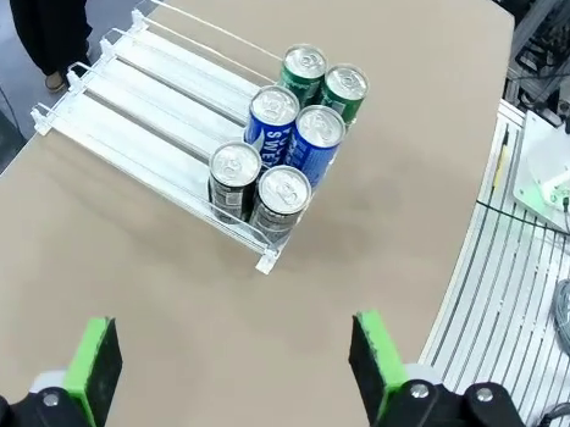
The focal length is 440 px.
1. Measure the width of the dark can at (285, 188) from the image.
4.8 centimeters
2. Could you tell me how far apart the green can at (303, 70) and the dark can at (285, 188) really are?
14.5 centimeters
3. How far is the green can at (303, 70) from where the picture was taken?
48.3 centimeters
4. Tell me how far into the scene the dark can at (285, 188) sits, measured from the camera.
43.4 centimeters
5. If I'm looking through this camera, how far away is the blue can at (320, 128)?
44.8 centimeters
